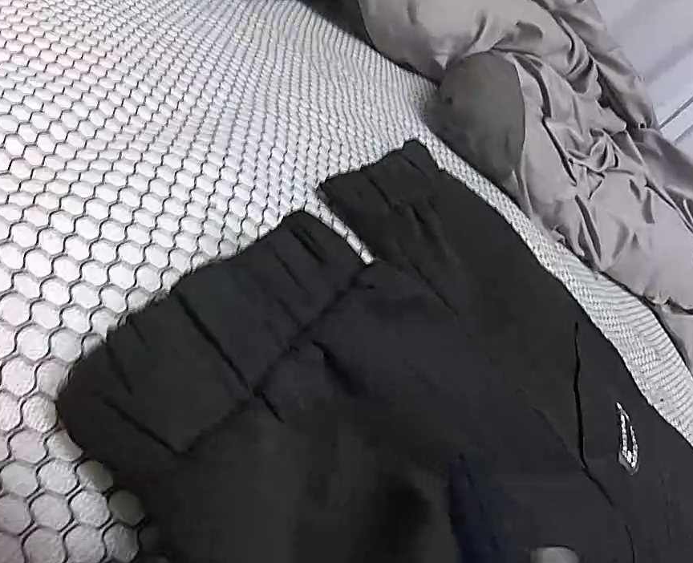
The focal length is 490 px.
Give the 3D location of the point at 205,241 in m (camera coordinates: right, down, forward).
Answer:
(-0.058, -0.017, 0.202)

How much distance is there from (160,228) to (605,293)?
0.549 metres

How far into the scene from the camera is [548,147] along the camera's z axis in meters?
0.573

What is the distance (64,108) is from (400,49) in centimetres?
51.3

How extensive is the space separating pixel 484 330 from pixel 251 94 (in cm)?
21.2

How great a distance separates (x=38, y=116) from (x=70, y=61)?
0.196 feet

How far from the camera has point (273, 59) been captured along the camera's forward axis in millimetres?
380

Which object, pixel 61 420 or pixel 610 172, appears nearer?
pixel 61 420

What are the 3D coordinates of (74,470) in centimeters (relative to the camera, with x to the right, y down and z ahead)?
(-7.5, 4.9, 11.5)

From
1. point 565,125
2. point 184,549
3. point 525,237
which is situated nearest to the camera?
point 184,549

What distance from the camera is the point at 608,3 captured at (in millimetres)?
1523

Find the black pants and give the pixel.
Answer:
(376, 411)

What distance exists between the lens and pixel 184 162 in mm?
227

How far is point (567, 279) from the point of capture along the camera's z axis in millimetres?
495

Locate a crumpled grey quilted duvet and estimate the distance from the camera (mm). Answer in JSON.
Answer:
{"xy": [632, 151], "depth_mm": 792}

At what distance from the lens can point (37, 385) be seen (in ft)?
0.402

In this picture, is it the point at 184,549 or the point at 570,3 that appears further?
the point at 570,3

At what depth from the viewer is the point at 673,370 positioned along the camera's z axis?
1.885 ft

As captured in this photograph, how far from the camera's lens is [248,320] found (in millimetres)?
158
